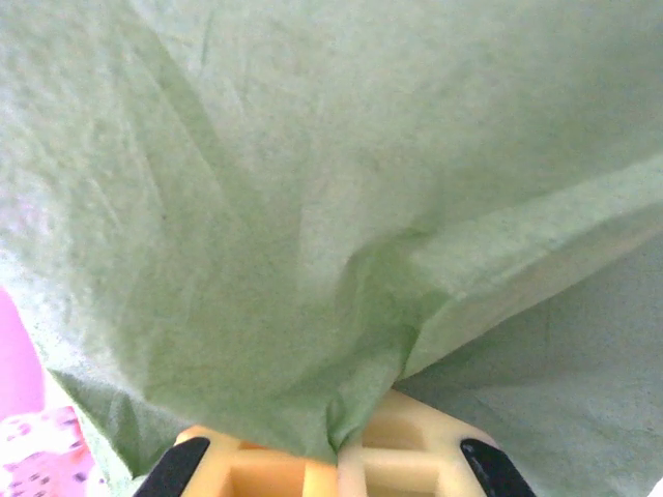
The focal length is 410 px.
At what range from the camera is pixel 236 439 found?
6.3 centimetres

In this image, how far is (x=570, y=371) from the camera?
0.315 feet

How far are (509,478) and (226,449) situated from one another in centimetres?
4.0

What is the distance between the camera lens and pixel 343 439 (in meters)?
0.064

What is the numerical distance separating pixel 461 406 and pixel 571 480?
0.097 ft

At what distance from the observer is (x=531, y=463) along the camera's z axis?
0.311 ft

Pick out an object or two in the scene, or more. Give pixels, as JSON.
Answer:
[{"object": "green napkin", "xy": [311, 207]}]

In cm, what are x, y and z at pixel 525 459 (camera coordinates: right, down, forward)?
(4.6, 5.0, 9.5)

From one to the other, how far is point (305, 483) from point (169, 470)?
0.062ft

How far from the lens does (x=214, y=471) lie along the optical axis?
0.056 metres

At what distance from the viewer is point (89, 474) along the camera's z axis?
0.354 m

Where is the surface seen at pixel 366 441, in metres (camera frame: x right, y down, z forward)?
(0.006, 0.034, 0.071)

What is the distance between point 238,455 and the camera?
0.060 m

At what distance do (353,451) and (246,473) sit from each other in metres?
0.016

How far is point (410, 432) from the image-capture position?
0.232 feet
